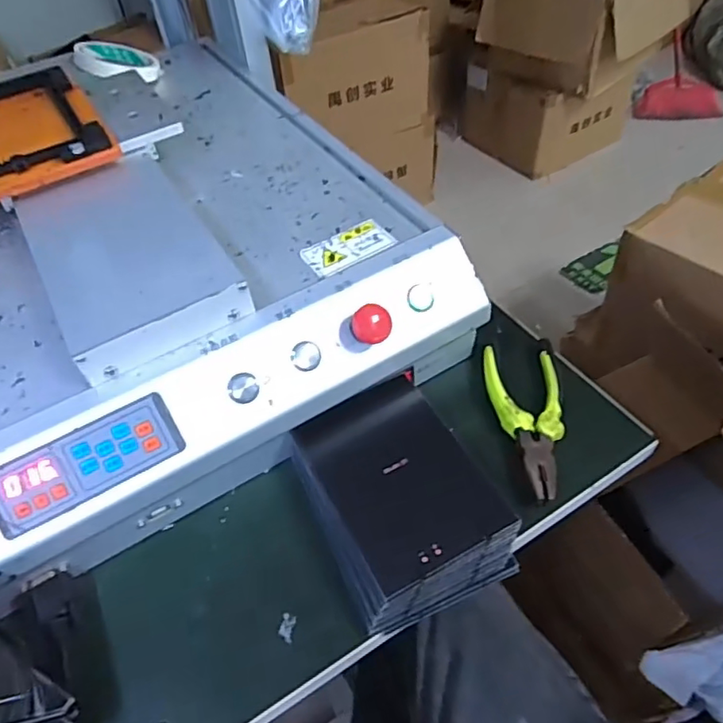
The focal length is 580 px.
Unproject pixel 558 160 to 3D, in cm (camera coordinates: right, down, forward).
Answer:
(68.5, -69.9, 201.0)

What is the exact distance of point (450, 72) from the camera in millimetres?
2075

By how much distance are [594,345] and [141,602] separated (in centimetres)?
100.3

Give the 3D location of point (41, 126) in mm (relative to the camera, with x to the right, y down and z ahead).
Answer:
(-286, -210, 516)

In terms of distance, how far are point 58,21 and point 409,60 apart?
3.758 ft

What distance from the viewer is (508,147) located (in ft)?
6.587

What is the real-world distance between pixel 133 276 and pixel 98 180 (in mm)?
140

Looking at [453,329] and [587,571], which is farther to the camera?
[587,571]

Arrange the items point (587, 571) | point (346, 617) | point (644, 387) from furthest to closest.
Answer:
1. point (644, 387)
2. point (587, 571)
3. point (346, 617)

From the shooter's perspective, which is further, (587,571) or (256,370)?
(587,571)

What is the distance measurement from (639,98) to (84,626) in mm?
2543

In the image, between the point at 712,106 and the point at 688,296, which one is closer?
the point at 688,296

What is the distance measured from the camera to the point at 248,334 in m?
0.405

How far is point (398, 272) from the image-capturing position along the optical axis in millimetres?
437

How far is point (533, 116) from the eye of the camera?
6.171 feet

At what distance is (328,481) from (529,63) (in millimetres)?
1812

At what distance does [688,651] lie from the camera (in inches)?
21.87

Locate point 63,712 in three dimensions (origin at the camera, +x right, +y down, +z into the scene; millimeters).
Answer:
(-174, 205, 337)

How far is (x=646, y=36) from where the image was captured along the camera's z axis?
166.5cm

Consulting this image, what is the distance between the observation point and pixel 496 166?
81.71 inches

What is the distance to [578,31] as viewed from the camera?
162.8cm

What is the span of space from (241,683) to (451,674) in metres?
0.208

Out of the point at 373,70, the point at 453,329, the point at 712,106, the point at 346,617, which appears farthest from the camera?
the point at 712,106
